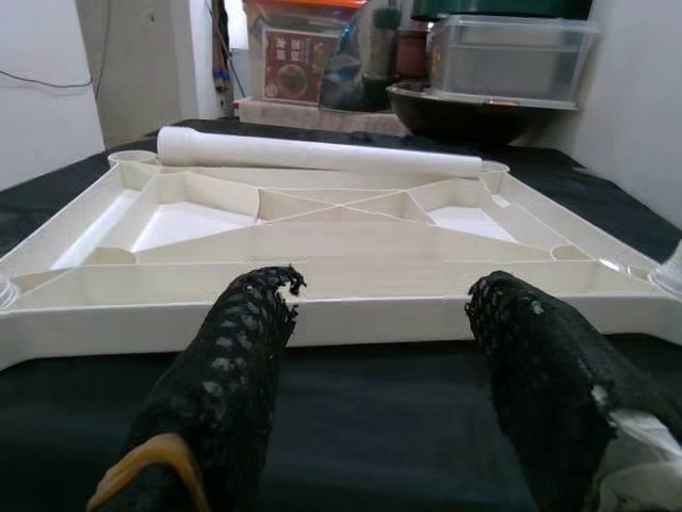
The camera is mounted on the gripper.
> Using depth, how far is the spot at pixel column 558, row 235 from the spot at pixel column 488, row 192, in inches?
around 4.0 in
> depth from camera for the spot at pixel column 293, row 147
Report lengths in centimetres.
around 48.7 cm
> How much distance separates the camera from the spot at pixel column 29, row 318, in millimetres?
around 214 mm
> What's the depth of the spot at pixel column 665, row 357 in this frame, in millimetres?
around 257 mm
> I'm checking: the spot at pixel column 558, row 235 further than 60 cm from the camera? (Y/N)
N
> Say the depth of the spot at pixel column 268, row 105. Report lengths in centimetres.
around 113.7 cm
